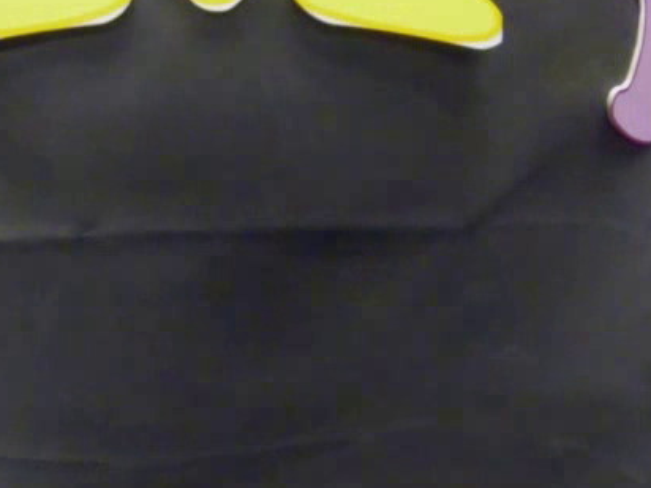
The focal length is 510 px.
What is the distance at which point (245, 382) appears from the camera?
0.379 m

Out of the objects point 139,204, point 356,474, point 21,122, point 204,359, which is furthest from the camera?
point 356,474

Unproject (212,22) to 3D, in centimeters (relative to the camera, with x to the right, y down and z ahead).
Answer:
(-4.8, -14.7, 25.9)

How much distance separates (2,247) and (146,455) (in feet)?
0.805

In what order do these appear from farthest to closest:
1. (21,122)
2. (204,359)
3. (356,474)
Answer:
(356,474) > (204,359) > (21,122)

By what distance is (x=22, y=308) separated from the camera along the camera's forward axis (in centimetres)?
30.0

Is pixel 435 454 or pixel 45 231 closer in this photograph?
pixel 45 231

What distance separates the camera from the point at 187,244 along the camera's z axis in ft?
1.044

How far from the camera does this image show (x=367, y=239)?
0.355 m

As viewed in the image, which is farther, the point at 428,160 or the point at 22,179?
the point at 428,160

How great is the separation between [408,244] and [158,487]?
0.333 metres

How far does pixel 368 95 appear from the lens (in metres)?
0.307

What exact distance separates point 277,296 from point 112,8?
24.0 centimetres

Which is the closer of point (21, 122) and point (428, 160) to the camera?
point (21, 122)

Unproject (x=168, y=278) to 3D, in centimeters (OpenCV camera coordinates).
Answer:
(-10.3, 2.5, 32.5)

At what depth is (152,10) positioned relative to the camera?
0.245 meters

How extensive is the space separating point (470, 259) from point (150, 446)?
31.9cm

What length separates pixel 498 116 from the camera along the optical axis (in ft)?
1.102

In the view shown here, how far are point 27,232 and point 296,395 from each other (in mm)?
253

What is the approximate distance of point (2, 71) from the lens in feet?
0.766

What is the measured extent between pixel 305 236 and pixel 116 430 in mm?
239

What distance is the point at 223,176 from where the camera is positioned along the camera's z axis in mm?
305

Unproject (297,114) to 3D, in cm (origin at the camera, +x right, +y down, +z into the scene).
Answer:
(-1.1, -9.0, 30.1)
